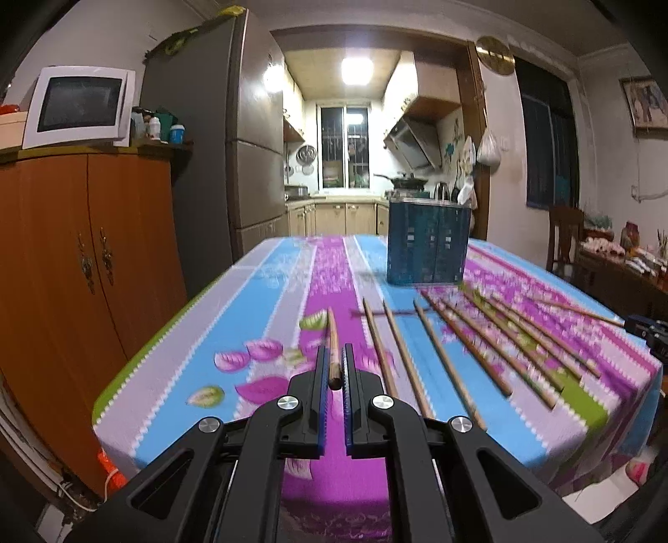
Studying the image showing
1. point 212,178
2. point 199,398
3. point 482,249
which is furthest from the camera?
point 212,178

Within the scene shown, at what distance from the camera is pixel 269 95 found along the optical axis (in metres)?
1.00

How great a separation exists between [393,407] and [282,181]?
1.42 m

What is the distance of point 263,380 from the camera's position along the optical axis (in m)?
0.22

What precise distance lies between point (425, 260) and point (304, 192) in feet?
9.80

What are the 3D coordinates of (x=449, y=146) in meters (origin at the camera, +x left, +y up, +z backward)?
(-1.048, 1.247, -1.914)

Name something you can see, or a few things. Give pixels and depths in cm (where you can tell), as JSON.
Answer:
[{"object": "flowered tablecloth", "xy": [259, 334], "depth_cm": 29.2}, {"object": "fridge", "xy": [246, 159], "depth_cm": 90.7}, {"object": "brown wooden chopstick", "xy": [333, 343]}, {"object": "dark blue perforated utensil holder", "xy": [428, 242], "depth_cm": 39.4}, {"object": "microwave", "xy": [79, 107]}, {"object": "orange wooden cabinet", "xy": [75, 259]}]

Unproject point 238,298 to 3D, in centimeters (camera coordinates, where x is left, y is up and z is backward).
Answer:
(15.1, -2.1, -39.3)

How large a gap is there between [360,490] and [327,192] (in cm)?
384.2

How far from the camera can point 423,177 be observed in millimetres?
2634

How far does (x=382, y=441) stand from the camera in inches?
2.60

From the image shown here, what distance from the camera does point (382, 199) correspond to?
9.159 feet

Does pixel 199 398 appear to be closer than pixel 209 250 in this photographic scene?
Yes

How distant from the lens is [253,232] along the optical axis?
1.02 m

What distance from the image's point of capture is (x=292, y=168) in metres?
3.42

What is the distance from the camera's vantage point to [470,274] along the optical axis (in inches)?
18.89

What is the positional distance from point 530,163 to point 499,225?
604 millimetres

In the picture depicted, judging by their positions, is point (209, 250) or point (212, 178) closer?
point (212, 178)
